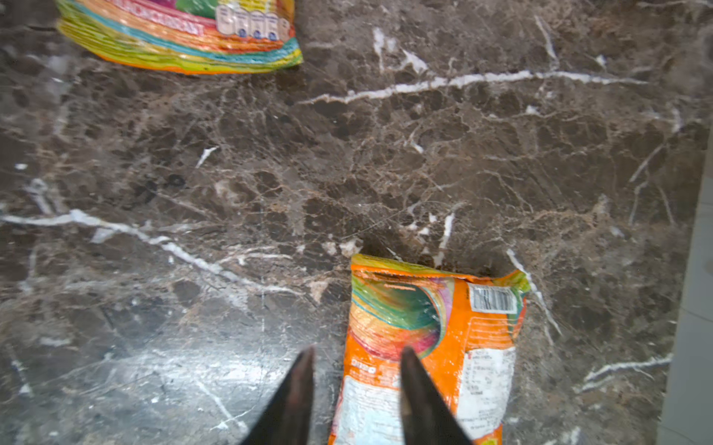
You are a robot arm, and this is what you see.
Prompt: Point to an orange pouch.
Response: (x=436, y=339)

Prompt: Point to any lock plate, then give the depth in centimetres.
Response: not in frame

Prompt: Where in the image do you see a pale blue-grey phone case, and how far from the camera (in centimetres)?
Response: no pale blue-grey phone case in this image

